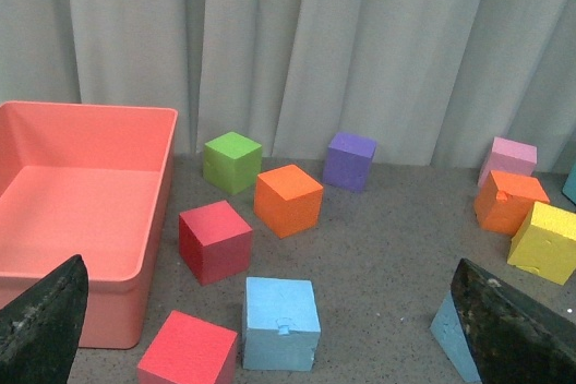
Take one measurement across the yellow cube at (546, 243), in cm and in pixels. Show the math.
True size ≈ 8.1 cm
Edges: (536, 274), (558, 208)
Size in pixels = √((558 − 536)² + (274 − 208)²) = 70 px
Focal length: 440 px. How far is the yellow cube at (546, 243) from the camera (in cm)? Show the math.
Distance = focal length × true size / size in pixels = 440 × 8.1 / 70 = 50.9 cm
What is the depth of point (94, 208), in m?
0.576
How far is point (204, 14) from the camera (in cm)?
61.2
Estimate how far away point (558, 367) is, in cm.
7.1
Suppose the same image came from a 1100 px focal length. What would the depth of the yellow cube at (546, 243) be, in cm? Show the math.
Distance = focal length × true size / size in pixels = 1100 × 8.1 / 70 = 127.3 cm
